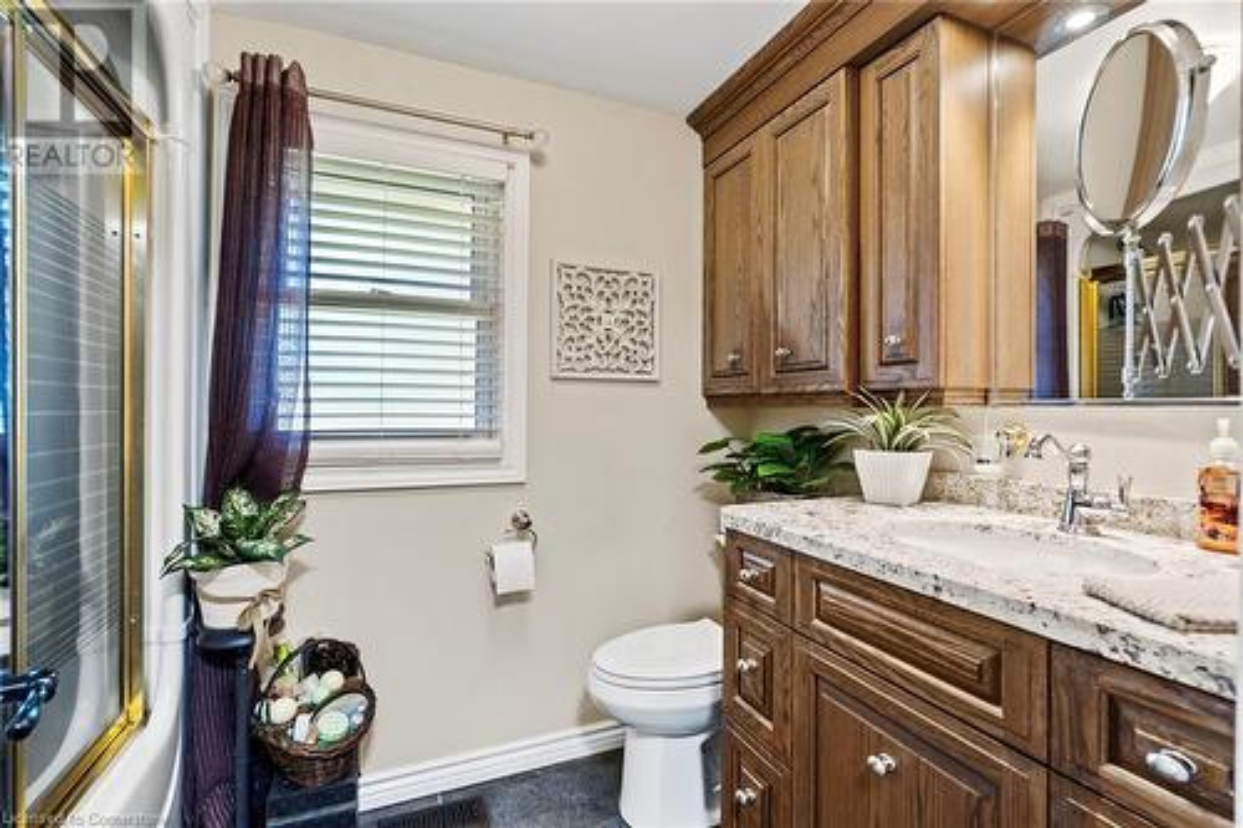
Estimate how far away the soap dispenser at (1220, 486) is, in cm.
110.4
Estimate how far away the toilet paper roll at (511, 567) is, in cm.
200.4
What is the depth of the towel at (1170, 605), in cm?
75.4
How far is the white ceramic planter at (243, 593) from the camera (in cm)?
151.8
